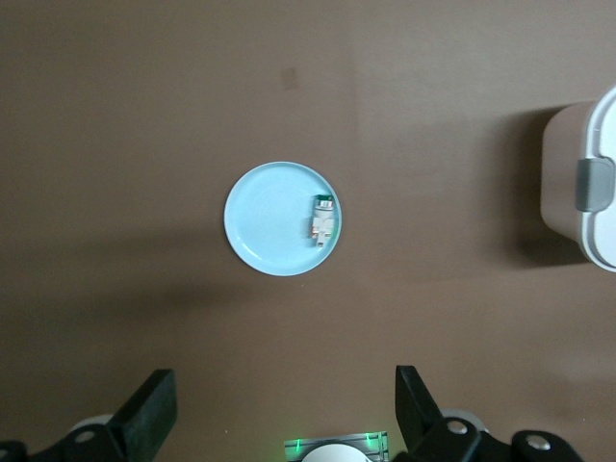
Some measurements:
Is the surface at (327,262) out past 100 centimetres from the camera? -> no
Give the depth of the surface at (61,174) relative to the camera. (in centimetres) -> 59 centimetres
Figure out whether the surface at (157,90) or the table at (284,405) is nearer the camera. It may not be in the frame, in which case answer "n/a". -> the surface at (157,90)
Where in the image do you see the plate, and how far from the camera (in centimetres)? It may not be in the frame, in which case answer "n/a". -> (270,217), 61 centimetres
